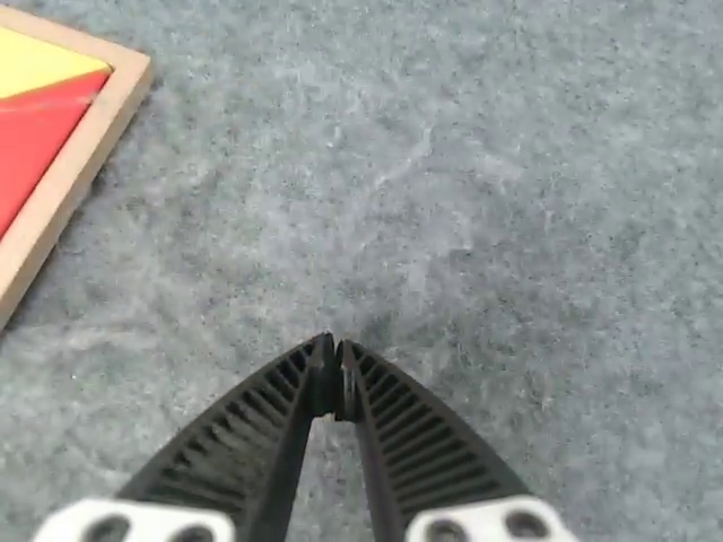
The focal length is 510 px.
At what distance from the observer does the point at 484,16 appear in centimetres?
22.2

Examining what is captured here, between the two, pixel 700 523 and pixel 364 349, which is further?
pixel 700 523

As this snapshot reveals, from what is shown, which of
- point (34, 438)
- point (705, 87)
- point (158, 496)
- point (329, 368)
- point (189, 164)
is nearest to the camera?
point (158, 496)

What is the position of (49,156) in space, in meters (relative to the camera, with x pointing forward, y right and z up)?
(0.170, -0.101, 0.036)

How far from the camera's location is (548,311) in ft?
0.58

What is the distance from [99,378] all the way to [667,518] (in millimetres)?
176

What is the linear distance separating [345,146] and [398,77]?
0.131ft

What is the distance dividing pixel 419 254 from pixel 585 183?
0.07 m

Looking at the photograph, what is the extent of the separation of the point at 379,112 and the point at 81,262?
0.389 ft

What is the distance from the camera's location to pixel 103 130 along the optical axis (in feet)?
0.57

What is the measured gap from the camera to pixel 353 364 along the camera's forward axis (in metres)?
0.12

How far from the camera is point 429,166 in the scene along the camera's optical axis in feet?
0.63

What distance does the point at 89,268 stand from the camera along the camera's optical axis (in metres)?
0.17

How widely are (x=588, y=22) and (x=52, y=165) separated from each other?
22.2 centimetres

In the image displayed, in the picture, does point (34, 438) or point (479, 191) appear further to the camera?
point (479, 191)

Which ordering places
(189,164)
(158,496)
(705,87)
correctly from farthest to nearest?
(705,87)
(189,164)
(158,496)

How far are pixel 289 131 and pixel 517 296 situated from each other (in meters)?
0.10

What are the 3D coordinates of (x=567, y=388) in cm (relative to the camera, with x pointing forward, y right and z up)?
(16.7, 6.9, -4.0)

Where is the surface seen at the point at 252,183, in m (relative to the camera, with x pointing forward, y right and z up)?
(0.184, -0.037, 0.029)

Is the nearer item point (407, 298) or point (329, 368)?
point (329, 368)

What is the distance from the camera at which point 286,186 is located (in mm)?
184

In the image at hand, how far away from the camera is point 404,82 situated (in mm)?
206

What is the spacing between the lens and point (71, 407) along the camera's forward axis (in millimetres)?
152
